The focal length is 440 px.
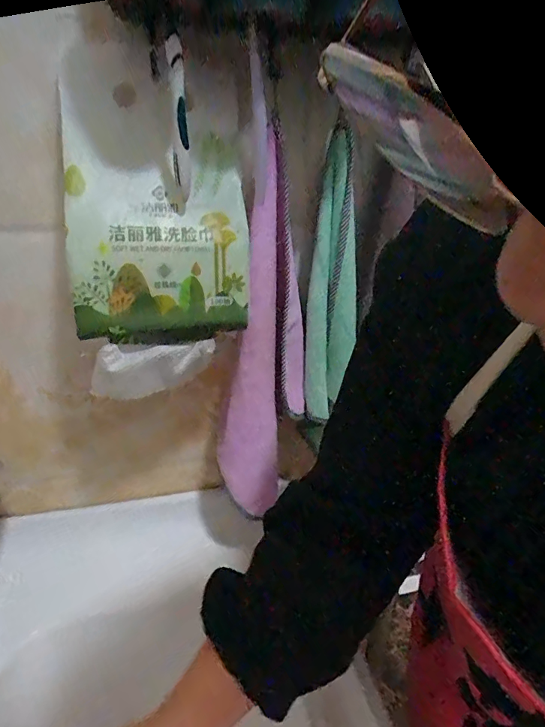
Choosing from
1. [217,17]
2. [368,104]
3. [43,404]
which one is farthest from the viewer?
[43,404]

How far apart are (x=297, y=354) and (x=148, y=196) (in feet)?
0.74

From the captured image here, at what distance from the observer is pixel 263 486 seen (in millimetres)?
508

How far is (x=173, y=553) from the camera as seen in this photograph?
1.817 ft

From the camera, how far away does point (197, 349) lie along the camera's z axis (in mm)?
429

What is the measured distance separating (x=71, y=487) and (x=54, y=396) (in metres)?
0.14

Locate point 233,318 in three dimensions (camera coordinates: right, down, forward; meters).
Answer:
(-0.037, -0.042, 0.419)

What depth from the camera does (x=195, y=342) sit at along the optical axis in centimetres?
42.4

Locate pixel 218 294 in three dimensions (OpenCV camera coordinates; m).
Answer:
(-0.050, -0.064, 0.405)

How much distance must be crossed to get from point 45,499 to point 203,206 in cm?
41.3

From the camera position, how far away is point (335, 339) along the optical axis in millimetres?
499

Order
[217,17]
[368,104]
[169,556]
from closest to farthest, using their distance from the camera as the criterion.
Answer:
[217,17] < [368,104] < [169,556]

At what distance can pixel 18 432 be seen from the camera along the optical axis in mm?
496

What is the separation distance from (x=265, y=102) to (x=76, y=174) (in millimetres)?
173

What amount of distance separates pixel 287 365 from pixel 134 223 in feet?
0.71

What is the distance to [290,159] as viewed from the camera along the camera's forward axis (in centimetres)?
42.9

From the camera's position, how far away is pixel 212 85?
0.35 meters

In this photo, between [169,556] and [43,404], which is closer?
[43,404]

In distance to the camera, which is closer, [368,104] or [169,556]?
[368,104]

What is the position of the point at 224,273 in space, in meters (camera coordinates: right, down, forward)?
(-0.043, -0.082, 0.401)

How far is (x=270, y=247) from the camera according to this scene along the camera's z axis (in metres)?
0.45

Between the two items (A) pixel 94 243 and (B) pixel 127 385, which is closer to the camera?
(A) pixel 94 243

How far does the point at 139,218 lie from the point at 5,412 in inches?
10.53
